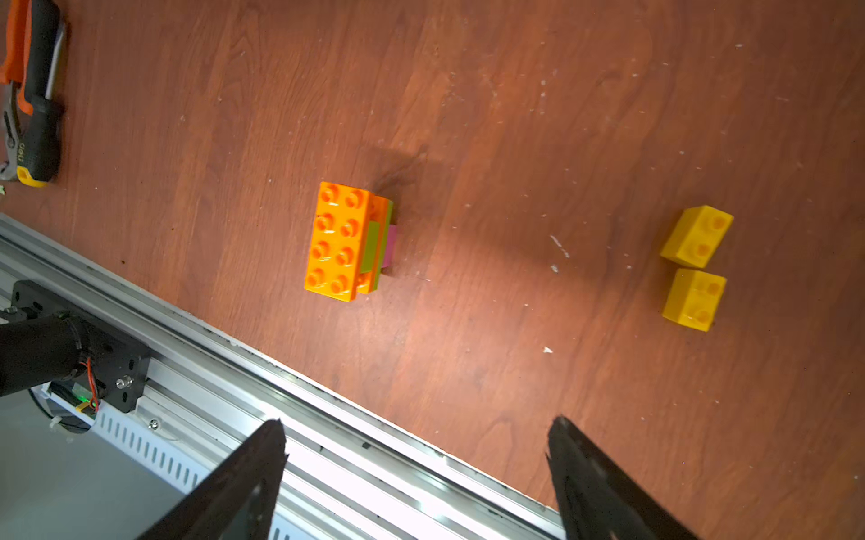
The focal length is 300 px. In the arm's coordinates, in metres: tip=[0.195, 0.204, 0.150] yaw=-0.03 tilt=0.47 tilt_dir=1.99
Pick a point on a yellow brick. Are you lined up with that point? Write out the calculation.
Yellow brick: pixel (704, 223)
Spot straight below the gripper: (460, 327)
Error right in the image ≈ 0.144 m
Error up in the image ≈ 0.070 m
Image right, in the arm's axes = (cos(yaw), sin(yaw)) = (cos(-0.03), sin(-0.03)) = (1.000, -0.030)
Image up, in the arm's axes = (-sin(yaw), cos(yaw)) = (0.030, 1.000)
Move = error right * image right + error up * image up = 0.144 * (1.000, -0.030) + 0.070 * (0.030, 1.000) = (0.146, 0.066) m
Target = tip + move = (0.195, 0.204) + (0.146, 0.066) = (0.341, 0.270) m
Length of the move = sqrt(0.146^2 + 0.066^2) = 0.160 m
Lined up (within 0.02 m)? 0.160 >= 0.02, so no
